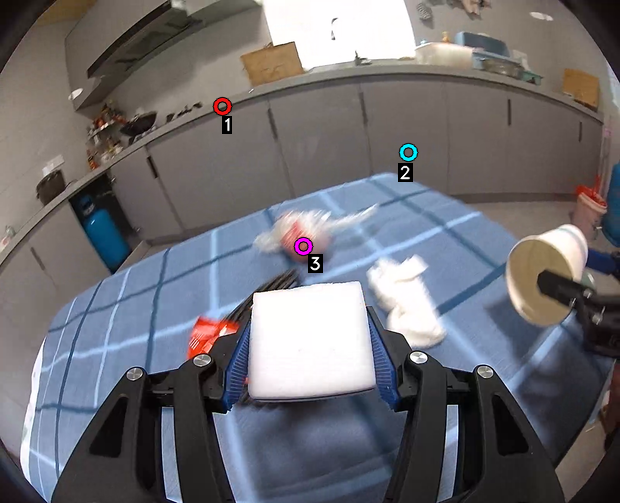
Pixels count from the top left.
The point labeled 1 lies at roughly 95 cm from the camera.
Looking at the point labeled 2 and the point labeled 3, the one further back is the point labeled 2.
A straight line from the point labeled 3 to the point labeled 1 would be 106 cm long.
